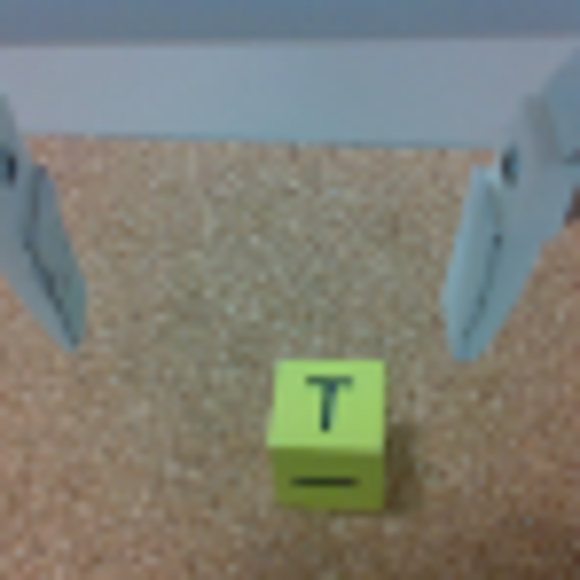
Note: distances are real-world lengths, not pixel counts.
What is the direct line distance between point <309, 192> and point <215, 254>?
5.5 cm
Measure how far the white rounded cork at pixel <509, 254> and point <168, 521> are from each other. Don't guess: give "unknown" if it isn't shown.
unknown
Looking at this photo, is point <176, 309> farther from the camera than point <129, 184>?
no
